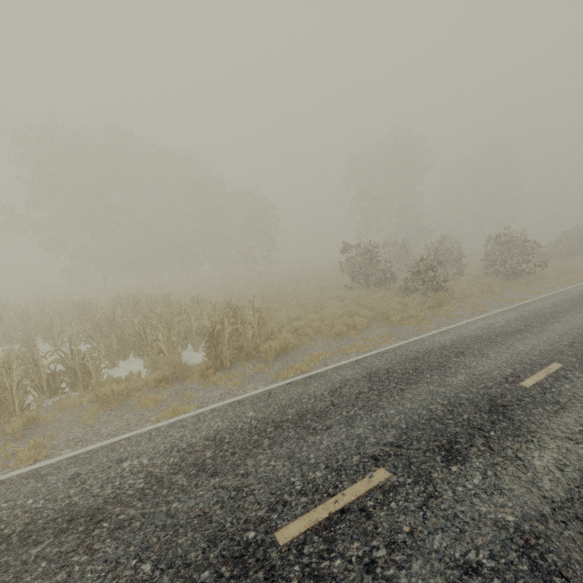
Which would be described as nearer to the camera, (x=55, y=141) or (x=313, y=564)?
(x=313, y=564)

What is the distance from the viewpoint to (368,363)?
26.5 ft

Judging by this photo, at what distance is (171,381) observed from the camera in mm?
8438

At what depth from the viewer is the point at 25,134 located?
26.3 m

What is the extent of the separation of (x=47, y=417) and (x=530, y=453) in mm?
9700

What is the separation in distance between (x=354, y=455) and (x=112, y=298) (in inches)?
698

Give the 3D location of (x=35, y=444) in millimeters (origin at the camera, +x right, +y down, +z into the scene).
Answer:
(-5112, 3053, 5832)

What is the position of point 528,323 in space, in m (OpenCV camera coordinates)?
(8.30, 1.13, 10.20)

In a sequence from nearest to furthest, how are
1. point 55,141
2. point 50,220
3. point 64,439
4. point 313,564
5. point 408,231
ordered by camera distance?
point 313,564 → point 64,439 → point 55,141 → point 50,220 → point 408,231

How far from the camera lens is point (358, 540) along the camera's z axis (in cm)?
324

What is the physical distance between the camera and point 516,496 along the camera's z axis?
11.9 ft

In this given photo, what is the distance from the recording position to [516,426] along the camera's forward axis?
4.89 meters

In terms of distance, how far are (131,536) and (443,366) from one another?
703 centimetres

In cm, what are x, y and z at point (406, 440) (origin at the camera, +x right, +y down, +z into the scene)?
(189, 244, 477)

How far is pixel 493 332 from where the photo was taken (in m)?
9.70

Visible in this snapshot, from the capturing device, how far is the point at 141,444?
17.5 ft

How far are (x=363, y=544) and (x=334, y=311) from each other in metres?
11.4

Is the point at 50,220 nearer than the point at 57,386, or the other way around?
the point at 57,386

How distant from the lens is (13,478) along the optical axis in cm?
478

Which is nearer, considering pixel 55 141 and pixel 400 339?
pixel 400 339

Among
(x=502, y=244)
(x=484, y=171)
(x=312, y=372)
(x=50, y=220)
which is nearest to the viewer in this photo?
(x=312, y=372)

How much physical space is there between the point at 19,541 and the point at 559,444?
295 inches
